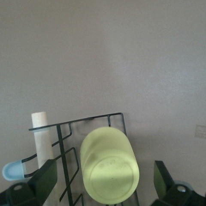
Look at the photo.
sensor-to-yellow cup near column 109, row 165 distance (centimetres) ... 16
